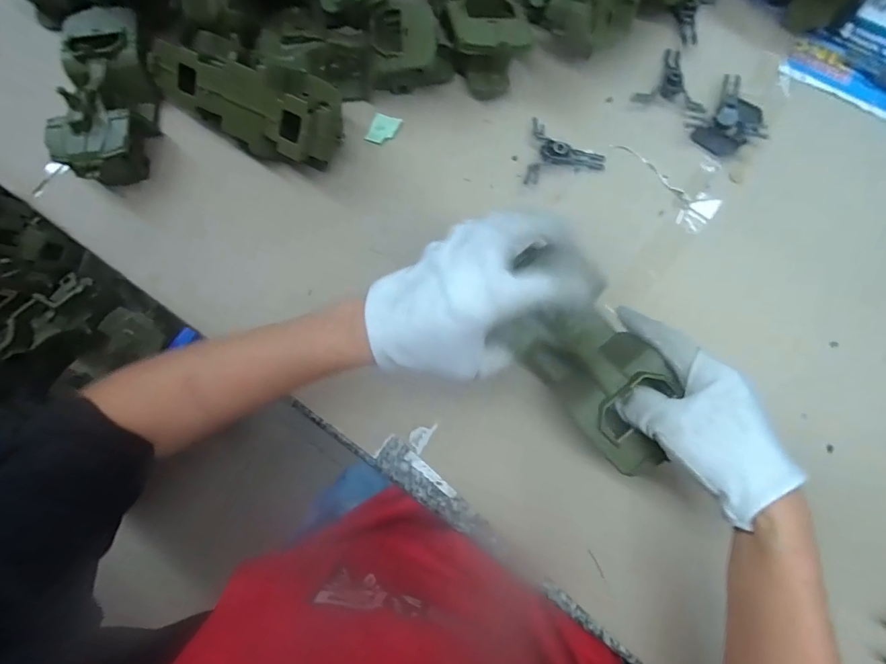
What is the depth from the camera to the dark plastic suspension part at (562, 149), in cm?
45.2
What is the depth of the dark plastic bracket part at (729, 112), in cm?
45.3
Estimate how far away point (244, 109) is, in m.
0.404
